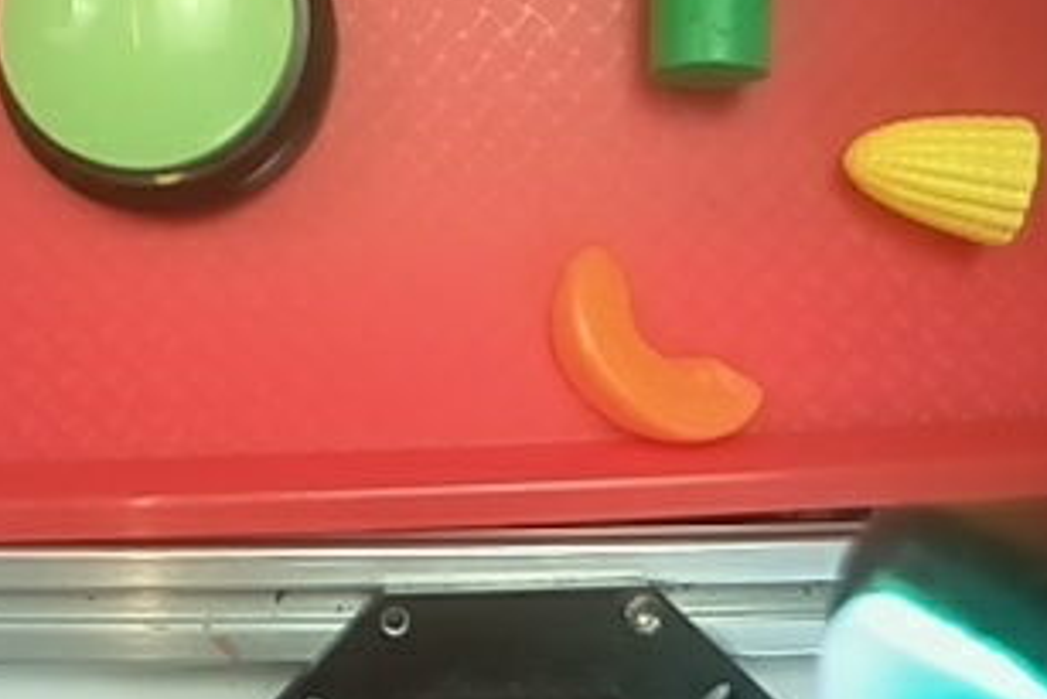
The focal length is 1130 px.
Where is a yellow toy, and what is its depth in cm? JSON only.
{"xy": [949, 172], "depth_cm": 27.2}
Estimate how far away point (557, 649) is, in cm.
27.1
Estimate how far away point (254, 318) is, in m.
0.292
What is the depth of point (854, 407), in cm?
29.2
